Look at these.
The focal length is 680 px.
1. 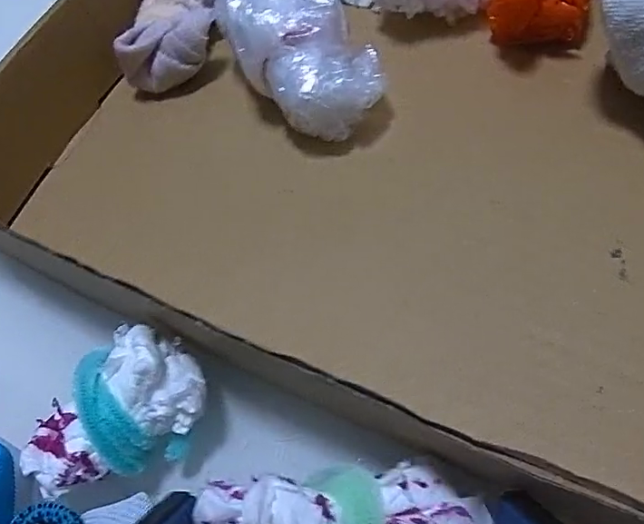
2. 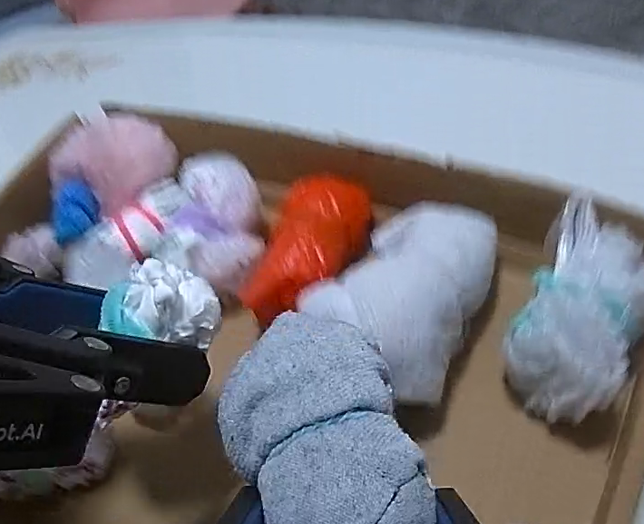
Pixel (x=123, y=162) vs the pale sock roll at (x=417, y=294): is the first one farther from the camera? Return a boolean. true
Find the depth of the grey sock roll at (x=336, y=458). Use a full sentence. The distance from the camera to the grey sock roll at (x=336, y=458) comes out to 4.9 inches.
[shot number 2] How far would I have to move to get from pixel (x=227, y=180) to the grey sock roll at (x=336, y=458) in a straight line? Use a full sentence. The distance separating pixel (x=227, y=180) and the grey sock roll at (x=336, y=458) is roughly 6.4 inches.
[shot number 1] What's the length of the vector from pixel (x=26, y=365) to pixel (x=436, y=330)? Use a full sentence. A string stretched from pixel (x=26, y=365) to pixel (x=436, y=330) would measure 4.8 inches.
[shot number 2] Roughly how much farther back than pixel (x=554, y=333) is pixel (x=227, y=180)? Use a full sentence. The depth of pixel (x=227, y=180) minus the depth of pixel (x=554, y=333) comes out to 3.1 inches.
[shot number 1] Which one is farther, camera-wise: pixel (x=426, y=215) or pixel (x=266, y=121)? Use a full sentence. Depth comparison of pixel (x=426, y=215) and pixel (x=266, y=121): the farther is pixel (x=266, y=121).
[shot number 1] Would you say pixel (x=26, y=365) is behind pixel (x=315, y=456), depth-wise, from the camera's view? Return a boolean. true
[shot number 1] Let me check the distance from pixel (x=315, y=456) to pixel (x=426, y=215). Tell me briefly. Straight-line distance, pixel (x=315, y=456) to pixel (x=426, y=215): 2.8 inches.
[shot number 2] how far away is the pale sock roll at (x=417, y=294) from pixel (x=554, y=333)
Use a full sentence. The estimated distance from the pale sock roll at (x=417, y=294) to pixel (x=554, y=333) is 1.7 inches.
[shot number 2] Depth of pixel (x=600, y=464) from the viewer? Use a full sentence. The z-distance from the camera to pixel (x=600, y=464) is 7.7 inches.
